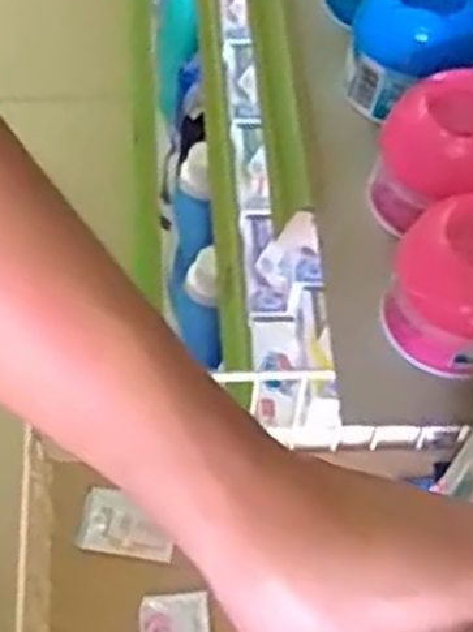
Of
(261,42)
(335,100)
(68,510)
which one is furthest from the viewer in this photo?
(68,510)

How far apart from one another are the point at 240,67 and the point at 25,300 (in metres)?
0.74

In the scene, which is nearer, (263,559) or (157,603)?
(263,559)

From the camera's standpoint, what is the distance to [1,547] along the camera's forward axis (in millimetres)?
1481

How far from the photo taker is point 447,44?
20.99 inches

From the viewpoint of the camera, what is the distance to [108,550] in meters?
0.70

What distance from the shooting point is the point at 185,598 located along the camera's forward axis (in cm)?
67.1

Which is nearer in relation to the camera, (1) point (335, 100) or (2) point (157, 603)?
(1) point (335, 100)

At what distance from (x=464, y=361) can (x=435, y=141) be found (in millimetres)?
106

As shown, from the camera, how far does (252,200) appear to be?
88.7 centimetres

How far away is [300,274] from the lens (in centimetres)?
78.7

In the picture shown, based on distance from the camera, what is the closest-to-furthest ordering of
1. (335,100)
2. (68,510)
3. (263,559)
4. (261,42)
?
1. (263,559)
2. (335,100)
3. (261,42)
4. (68,510)

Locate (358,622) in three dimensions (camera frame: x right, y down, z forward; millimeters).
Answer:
(34, 85, 278)

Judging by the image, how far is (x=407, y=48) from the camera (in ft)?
1.76

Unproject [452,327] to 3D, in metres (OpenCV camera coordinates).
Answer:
(0.094, 0.006, 0.454)

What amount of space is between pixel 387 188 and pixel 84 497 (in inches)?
13.50

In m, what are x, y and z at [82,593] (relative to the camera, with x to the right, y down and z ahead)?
(-0.109, 0.198, 0.693)

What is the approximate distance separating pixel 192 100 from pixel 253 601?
116.2 cm

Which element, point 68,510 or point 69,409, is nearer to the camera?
point 69,409

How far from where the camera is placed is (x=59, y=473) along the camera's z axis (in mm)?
735

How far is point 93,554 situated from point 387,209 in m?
0.34

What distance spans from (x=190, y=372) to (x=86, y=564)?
1.440 feet

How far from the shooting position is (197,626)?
0.66 meters
